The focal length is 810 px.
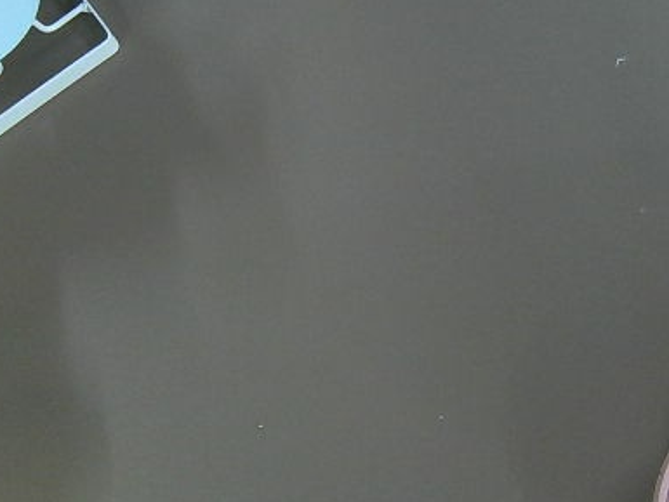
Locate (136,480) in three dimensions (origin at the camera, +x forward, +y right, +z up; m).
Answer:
(0.406, -0.096, -0.112)

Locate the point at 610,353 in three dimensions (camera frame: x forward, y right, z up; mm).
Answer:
(401, 139, -52)

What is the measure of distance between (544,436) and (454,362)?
2.25 inches

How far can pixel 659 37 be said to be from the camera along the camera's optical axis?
0.43m

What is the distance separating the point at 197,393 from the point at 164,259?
7.1cm

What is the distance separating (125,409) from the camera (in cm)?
41.3

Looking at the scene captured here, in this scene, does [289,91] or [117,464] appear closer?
[117,464]

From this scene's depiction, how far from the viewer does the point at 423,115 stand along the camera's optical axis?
1.407ft

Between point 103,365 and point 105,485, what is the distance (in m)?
0.06

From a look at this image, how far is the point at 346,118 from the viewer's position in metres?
0.43

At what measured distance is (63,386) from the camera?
16.42 inches

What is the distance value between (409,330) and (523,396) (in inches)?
2.59

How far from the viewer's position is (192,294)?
0.42 metres

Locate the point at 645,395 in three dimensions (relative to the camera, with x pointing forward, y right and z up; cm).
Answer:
(39.7, 15.5, -7.2)

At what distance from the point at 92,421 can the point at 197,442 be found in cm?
5.3

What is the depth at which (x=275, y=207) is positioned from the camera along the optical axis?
0.43 metres

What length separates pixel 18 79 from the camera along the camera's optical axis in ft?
1.46

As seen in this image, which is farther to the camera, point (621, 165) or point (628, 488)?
point (621, 165)

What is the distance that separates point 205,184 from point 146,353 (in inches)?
3.59

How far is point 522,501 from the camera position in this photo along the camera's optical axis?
39.1cm

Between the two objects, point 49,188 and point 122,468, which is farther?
point 49,188
